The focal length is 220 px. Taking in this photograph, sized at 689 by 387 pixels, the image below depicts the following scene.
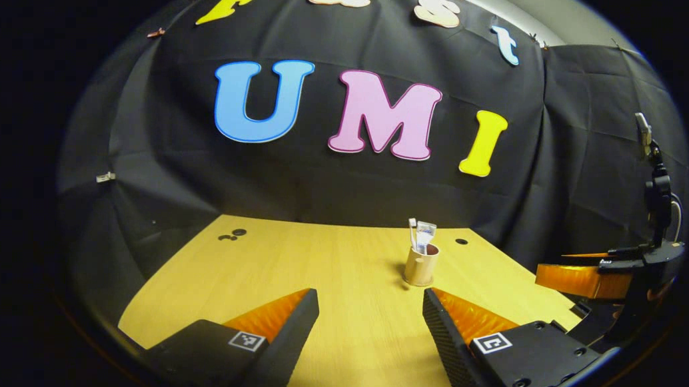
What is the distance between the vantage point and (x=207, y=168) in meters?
0.66

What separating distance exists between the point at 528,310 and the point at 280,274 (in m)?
0.63

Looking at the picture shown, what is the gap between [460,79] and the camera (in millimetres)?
589

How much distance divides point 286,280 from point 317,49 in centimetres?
75.8

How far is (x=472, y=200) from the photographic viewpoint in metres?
0.80

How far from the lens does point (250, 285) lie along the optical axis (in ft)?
1.34

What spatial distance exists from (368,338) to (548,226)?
1.00 meters

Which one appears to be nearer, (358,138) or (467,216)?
(358,138)

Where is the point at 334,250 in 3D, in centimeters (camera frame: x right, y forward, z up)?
(-3.2, 62.3, -19.3)

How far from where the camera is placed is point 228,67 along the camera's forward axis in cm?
51.8

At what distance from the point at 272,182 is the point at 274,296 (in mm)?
450

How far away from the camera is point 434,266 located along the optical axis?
1.498ft

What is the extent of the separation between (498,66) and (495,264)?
0.89m

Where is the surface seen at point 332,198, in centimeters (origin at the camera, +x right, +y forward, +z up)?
(-4.2, 76.1, -2.1)

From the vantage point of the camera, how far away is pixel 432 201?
2.603 ft

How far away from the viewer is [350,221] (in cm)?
80.5

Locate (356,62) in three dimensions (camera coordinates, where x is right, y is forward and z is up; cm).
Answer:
(2.1, 56.8, 48.0)

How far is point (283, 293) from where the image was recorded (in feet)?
1.32

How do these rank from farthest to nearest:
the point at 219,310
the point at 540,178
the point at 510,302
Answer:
the point at 540,178, the point at 510,302, the point at 219,310

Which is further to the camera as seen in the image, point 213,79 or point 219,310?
point 213,79

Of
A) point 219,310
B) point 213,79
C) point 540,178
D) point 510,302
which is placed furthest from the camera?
point 540,178

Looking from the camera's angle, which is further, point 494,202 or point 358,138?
point 494,202

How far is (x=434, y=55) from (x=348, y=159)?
53.7cm
